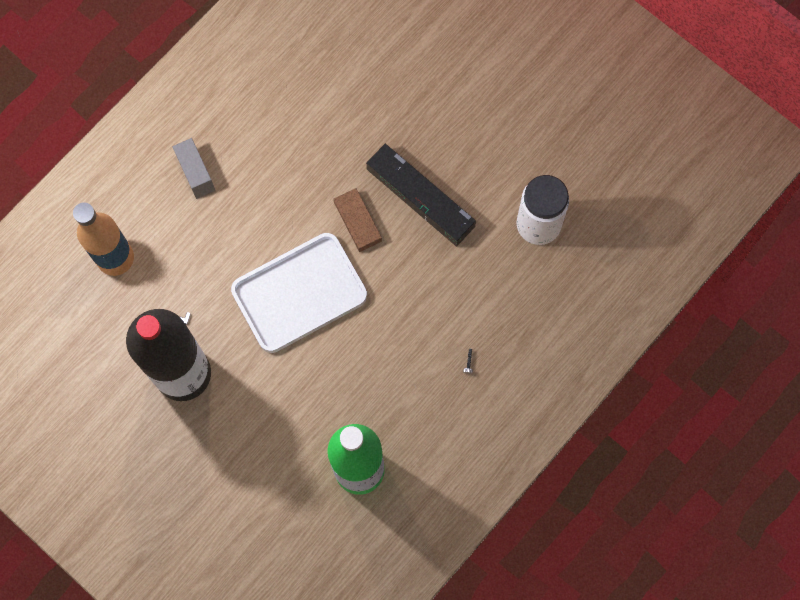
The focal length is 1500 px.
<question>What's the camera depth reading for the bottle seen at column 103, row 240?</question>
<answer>Around 2.20 m.</answer>
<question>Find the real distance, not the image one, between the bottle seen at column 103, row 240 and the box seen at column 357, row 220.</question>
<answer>Just about 0.40 m.</answer>
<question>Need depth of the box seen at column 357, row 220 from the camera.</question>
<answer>2.35 m, roughly.</answer>
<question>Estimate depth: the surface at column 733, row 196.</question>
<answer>Somewhere near 2.37 m.</answer>
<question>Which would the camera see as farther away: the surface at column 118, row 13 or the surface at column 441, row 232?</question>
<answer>The surface at column 118, row 13 sits farther back.</answer>
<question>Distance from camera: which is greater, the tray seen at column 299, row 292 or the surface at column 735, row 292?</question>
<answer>The surface at column 735, row 292, I'd say.</answer>
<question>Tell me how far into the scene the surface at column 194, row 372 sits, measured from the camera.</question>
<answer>It's 2.18 m away.</answer>
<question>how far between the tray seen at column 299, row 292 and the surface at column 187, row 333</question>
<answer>They're about 0.29 m apart.</answer>
